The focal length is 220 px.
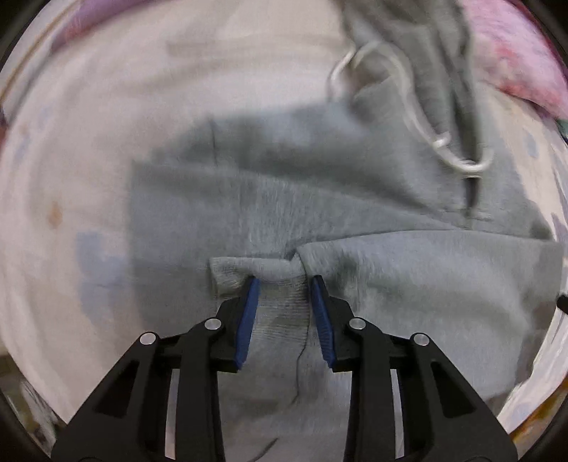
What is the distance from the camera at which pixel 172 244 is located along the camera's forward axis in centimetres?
13.1

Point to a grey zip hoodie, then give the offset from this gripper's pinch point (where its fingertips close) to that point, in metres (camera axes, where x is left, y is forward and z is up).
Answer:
(408, 284), offset (-0.083, -0.007, -0.003)

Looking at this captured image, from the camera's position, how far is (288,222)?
0.133 meters

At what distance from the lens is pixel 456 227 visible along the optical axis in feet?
0.431

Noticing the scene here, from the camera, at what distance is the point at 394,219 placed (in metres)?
0.132

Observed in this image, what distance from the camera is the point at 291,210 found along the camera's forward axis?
0.437ft

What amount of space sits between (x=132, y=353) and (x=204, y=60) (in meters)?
0.232

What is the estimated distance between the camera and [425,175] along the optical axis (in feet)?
0.425

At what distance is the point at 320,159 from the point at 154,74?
0.649ft

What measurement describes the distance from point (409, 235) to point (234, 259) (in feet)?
0.381

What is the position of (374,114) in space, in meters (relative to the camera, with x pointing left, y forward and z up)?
(-0.067, 0.134, 0.083)

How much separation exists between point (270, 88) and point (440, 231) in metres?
0.172

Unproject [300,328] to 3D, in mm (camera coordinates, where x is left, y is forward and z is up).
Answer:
(-10, 123, -62)

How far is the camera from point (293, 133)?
138 mm

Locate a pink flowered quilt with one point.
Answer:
(515, 53)

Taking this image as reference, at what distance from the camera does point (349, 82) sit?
0.148 m

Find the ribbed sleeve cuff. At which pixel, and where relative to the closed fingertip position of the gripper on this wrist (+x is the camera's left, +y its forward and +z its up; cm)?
(280, 309), offset (0.2, -0.6, -1.4)

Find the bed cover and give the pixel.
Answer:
(88, 177)
